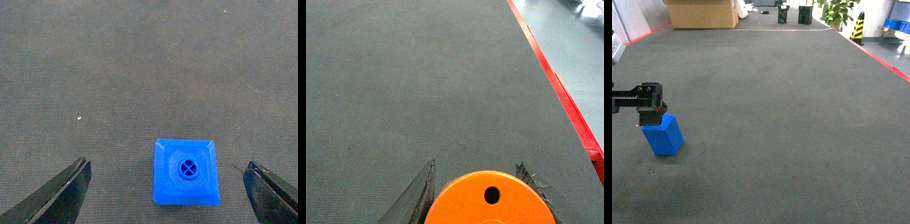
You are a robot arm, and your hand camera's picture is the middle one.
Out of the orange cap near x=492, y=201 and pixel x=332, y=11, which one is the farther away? pixel x=332, y=11
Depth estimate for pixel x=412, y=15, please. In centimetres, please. 57.6 centimeters
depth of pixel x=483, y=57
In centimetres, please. 47.8 centimeters
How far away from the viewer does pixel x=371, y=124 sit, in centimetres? 29.9 centimeters
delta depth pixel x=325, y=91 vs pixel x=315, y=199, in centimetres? 10.8 centimeters
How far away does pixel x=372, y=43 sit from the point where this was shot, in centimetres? 44.8 centimeters
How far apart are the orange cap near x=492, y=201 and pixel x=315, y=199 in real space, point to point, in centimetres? 25.2 centimeters
